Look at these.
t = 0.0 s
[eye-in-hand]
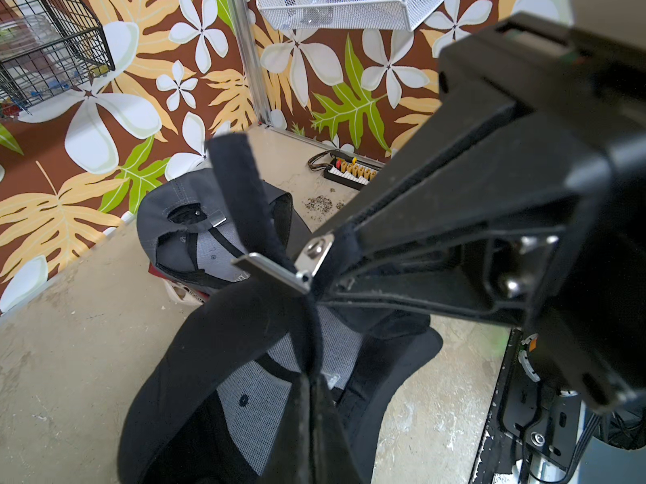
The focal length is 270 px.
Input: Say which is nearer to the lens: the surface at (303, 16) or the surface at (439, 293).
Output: surface at (439, 293)
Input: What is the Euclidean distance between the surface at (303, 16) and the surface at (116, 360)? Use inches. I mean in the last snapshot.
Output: 23.6
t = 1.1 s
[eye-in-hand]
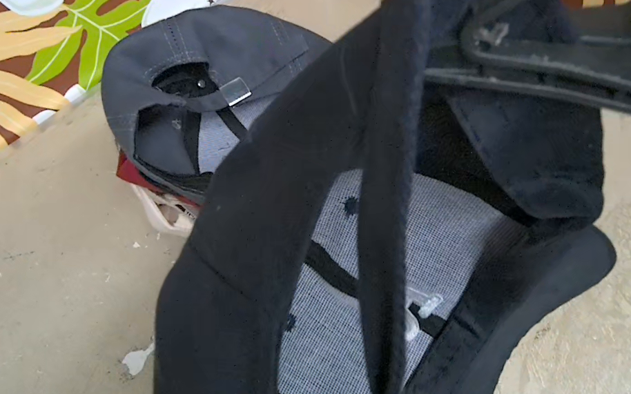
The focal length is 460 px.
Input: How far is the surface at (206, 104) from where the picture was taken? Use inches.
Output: 15.6
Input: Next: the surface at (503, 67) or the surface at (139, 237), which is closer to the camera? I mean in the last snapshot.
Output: surface at (503, 67)
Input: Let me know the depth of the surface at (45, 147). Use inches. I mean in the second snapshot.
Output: 24.0
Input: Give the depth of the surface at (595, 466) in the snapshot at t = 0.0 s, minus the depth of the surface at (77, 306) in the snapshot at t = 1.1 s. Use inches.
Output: -6.5
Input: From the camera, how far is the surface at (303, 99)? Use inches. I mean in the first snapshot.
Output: 28.3
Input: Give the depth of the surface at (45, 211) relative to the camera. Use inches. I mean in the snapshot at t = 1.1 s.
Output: 21.7
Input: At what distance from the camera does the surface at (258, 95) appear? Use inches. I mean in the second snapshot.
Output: 16.2
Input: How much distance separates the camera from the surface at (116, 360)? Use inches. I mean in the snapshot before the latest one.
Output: 15.9
